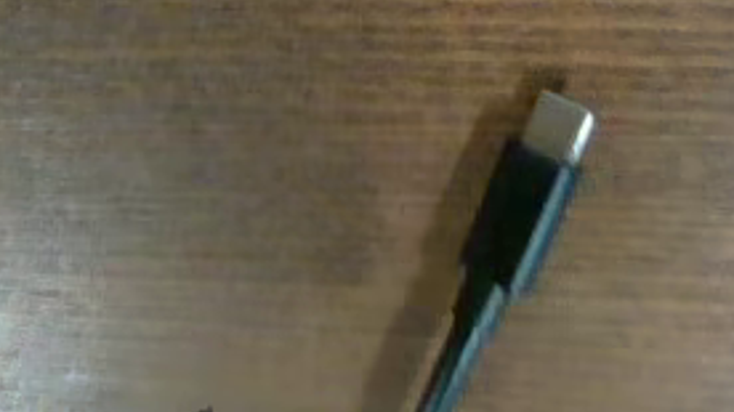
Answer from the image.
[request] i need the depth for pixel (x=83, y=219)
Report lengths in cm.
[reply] Roughly 13.5 cm.
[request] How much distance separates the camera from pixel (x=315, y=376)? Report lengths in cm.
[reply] Roughly 13.4 cm.
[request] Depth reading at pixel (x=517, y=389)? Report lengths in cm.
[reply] Roughly 12.7 cm.
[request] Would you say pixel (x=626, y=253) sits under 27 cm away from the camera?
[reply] Yes.
